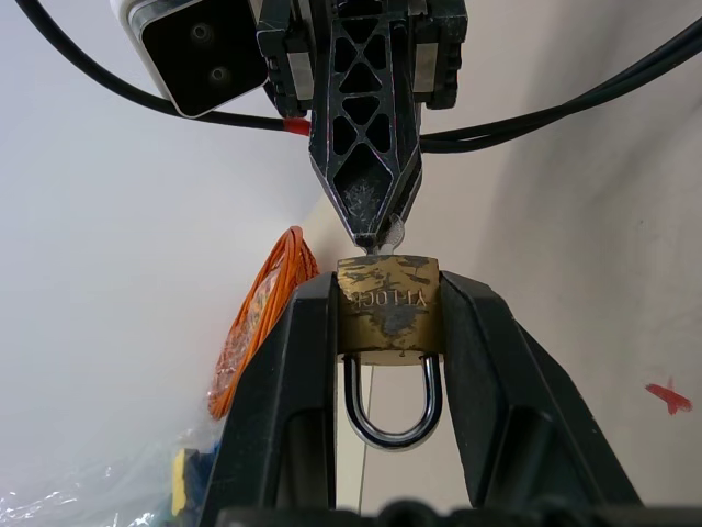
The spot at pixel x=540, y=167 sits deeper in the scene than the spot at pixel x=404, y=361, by 164 mm.
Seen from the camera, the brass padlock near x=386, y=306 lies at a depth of 92 mm.
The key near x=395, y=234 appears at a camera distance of 112 mm.
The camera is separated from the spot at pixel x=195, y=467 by 495 mm.
